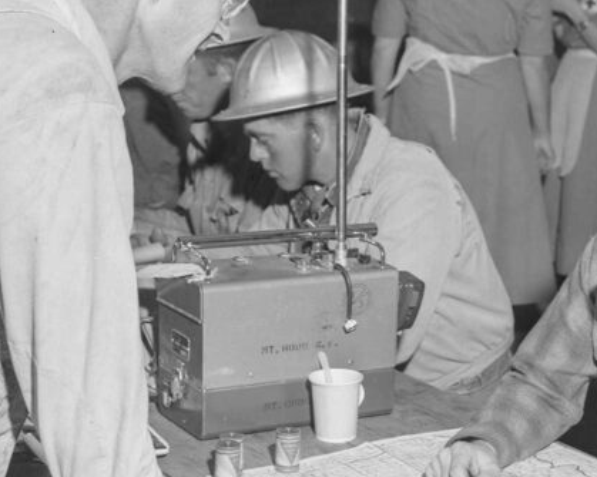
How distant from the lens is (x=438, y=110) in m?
6.05

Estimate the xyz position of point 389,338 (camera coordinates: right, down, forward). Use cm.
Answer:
(20, 22, 342)

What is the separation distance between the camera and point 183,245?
11.9 feet

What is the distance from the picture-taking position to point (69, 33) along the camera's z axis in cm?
223

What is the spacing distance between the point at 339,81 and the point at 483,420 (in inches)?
36.9

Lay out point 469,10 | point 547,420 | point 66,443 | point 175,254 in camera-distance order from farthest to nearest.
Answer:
point 469,10, point 175,254, point 547,420, point 66,443

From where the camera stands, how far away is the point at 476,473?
280 cm

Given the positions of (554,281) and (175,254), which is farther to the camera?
(554,281)

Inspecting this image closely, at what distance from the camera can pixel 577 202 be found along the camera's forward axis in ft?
22.4

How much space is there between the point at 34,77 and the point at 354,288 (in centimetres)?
139

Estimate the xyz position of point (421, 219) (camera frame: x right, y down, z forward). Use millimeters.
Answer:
(336, -52, 4210)

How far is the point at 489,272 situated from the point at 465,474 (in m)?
1.60

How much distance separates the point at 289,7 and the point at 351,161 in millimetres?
4336

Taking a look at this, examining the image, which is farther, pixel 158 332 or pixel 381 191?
pixel 381 191

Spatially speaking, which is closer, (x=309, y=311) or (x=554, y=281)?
(x=309, y=311)

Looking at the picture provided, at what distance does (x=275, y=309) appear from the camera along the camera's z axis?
10.9 feet

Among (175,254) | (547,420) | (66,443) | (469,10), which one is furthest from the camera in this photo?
(469,10)

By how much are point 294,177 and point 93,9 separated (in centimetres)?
211

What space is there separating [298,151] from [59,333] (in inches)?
95.8

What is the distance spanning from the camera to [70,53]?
7.08 ft

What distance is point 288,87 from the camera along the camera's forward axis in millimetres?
4408

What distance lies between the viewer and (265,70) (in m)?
4.45

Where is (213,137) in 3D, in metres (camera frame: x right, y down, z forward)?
(-0.28, -0.34, 5.24)
